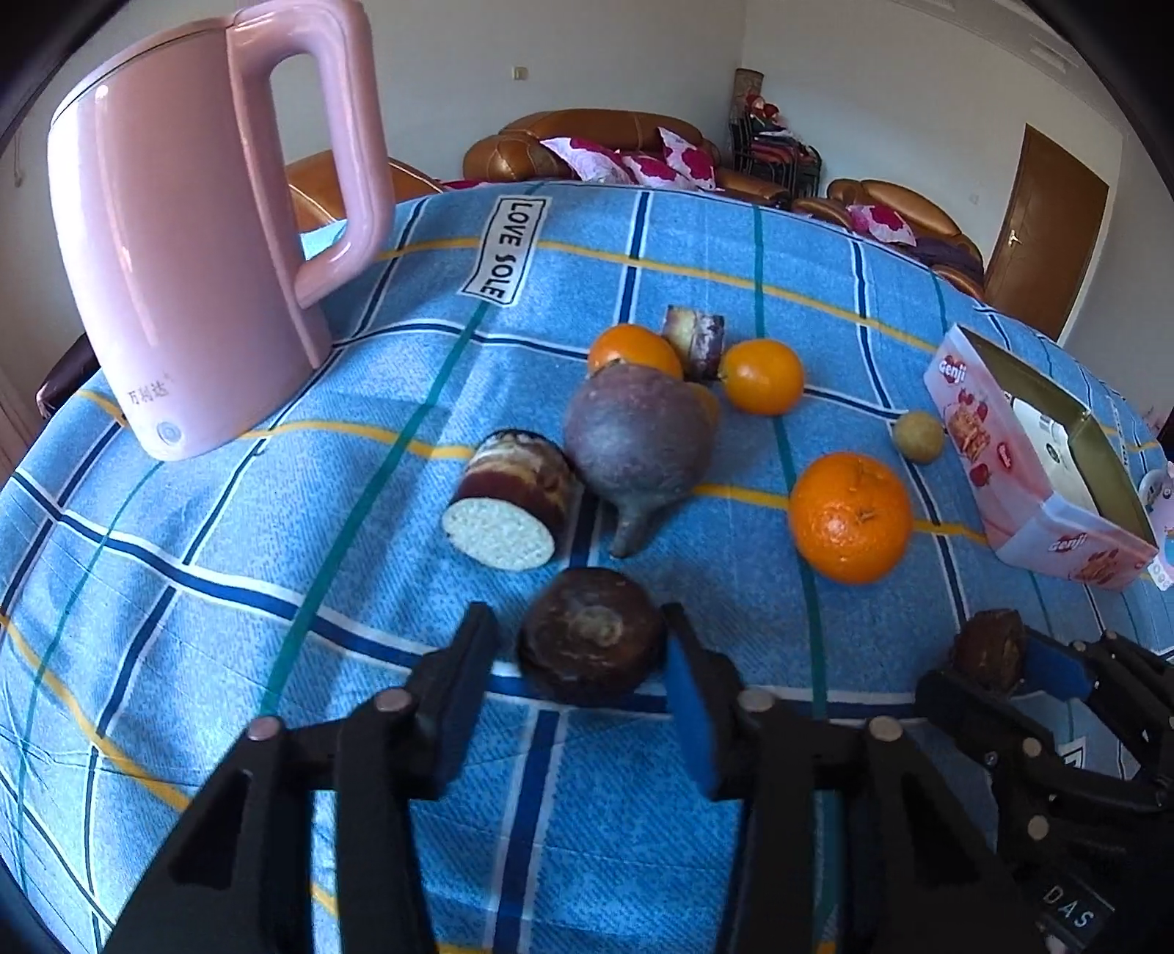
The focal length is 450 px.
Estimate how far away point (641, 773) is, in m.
0.099
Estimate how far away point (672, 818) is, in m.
0.090
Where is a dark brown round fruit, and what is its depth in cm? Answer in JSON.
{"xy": [591, 635], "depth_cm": 10.3}
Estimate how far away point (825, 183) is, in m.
2.679
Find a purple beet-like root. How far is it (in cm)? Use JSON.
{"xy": [637, 445], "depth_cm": 12.4}
